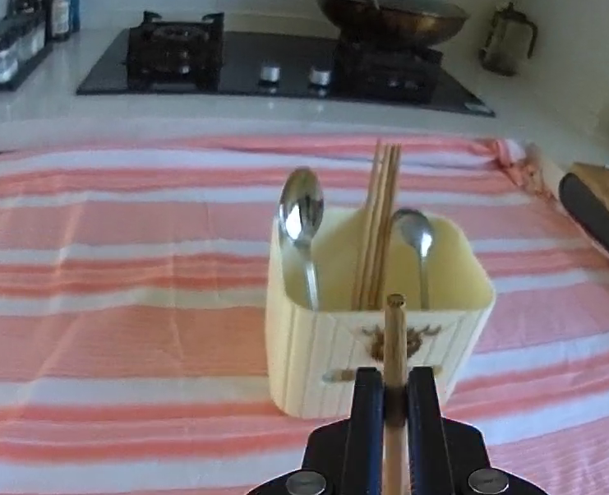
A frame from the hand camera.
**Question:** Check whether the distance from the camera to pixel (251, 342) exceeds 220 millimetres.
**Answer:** yes

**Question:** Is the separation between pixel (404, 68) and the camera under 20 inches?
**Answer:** no

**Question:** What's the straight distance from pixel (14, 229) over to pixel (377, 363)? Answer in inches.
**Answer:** Somewhere around 18.0 inches.

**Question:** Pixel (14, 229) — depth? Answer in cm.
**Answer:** It's roughly 54.2 centimetres from the lens.

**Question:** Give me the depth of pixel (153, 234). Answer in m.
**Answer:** Looks like 0.563 metres.

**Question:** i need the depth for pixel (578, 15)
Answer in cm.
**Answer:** Somewhere near 93.6 centimetres.

